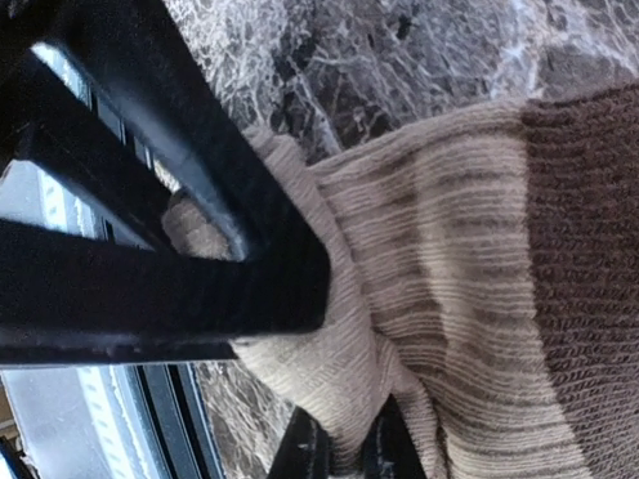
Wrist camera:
1. need distance the surface at (442, 12) to the surface at (615, 280)
In centimetres, please. Roughly is fine. Just the number.
6
2. Estimate how far from the lens the surface at (400, 428) is. In centimetres, please. Roughly is fine. Just the number.
6
3. Camera distance of the surface at (534, 426) in centimetres? Roughly is fine. Just the number.
7
4. Would the surface at (442, 12) be more than 4 centimetres from the camera in this shot?
Yes.
